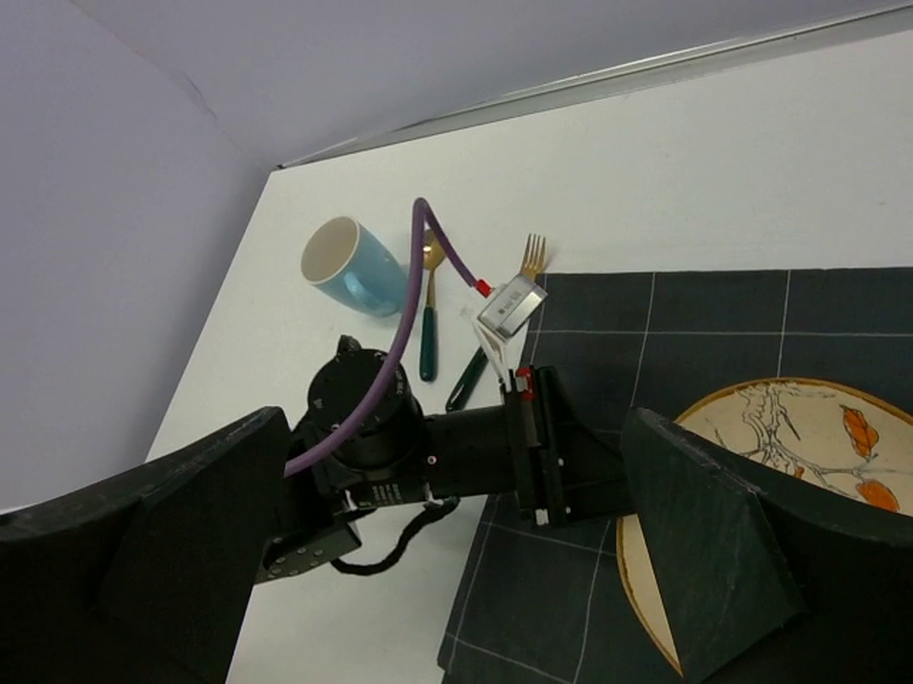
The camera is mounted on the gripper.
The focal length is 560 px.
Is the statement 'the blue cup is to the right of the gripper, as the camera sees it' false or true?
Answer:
false
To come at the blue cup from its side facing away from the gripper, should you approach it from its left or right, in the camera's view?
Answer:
left
